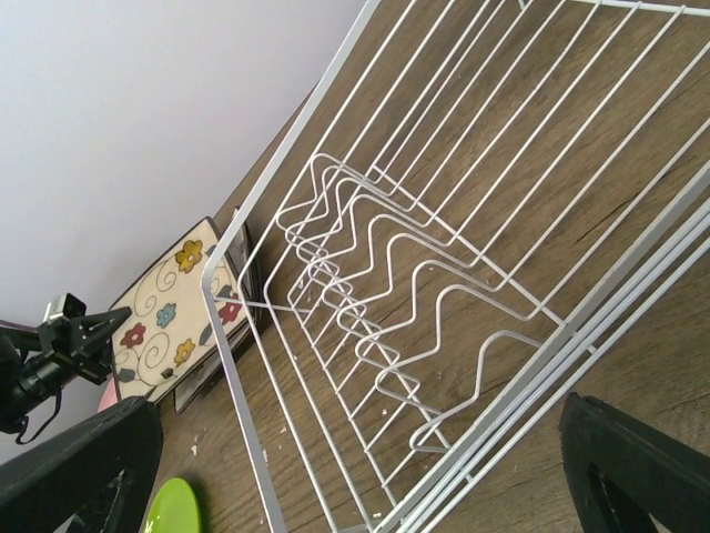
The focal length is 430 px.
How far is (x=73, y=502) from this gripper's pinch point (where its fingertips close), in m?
0.05

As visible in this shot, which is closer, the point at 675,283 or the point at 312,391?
the point at 675,283

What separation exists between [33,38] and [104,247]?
1.212ft

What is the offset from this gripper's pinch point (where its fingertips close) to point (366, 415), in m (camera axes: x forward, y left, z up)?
(0.282, -0.010, -0.095)

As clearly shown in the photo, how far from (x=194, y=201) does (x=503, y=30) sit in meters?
0.58

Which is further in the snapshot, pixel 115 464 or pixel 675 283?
pixel 675 283

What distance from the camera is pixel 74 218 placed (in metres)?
0.74

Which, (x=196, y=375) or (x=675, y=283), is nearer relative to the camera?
(x=675, y=283)

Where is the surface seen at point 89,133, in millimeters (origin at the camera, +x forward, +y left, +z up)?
(638, 392, 198)

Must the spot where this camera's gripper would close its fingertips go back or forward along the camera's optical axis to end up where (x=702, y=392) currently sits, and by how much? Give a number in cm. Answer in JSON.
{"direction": "forward", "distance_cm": 12.7}

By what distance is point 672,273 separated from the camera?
0.770ft

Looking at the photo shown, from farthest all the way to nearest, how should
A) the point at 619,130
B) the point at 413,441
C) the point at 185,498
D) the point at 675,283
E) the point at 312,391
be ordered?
the point at 185,498
the point at 312,391
the point at 413,441
the point at 619,130
the point at 675,283

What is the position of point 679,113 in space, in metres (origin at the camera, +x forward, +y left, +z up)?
(0.266, -0.203, 0.095)

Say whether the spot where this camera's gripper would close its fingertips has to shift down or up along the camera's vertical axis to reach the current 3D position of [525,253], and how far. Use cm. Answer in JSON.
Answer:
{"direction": "up", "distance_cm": 4.4}

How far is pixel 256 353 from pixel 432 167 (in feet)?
1.01

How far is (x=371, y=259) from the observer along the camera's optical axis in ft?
1.39

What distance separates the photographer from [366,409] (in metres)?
0.38

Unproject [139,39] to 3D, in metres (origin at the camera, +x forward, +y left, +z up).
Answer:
(0.564, 0.281, 0.299)

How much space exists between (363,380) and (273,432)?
144 mm

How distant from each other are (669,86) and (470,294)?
188 millimetres

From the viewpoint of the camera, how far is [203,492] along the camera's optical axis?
0.53 m

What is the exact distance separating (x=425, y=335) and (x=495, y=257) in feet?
0.28

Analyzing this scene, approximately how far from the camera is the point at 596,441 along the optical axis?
8.0cm

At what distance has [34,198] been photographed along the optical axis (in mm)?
692

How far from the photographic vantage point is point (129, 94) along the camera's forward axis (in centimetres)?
61.2

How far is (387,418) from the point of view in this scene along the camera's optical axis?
36.0 cm

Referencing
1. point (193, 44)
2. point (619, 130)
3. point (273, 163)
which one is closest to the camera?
point (619, 130)
